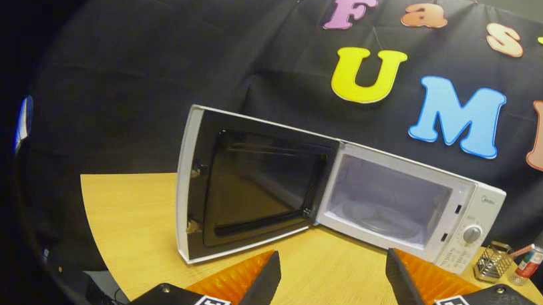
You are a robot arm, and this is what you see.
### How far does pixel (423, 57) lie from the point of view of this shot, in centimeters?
The depth of pixel (423, 57) is 64.0 centimeters.

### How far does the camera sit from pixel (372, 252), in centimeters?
In this image, the depth of pixel (372, 252) is roughly 38.2 centimeters.

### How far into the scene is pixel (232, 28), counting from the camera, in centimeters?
Pixel (232, 28) is at a depth of 94.4 centimeters.

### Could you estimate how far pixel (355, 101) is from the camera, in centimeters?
Relative to the camera, pixel (355, 101) sits at a depth of 80.1 centimeters.

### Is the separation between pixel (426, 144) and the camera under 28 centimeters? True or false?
false

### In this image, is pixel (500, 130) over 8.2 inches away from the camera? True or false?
true

